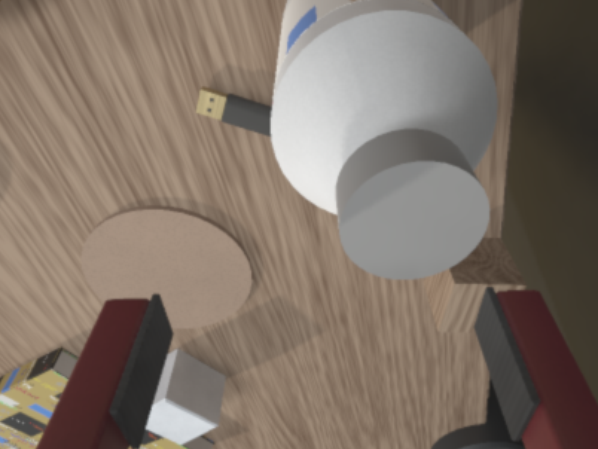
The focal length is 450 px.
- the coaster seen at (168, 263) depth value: 27.8 centimeters.
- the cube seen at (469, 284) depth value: 23.8 centimeters.
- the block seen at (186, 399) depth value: 31.5 centimeters.
